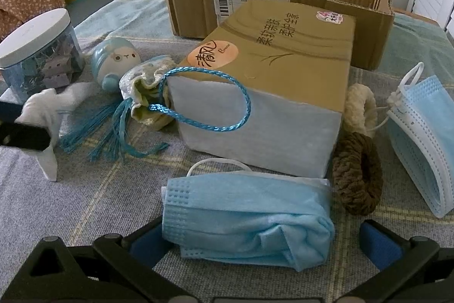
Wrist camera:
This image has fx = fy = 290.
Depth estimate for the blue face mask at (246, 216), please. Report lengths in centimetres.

11.6 centimetres

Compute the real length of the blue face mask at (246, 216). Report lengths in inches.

2.9 inches

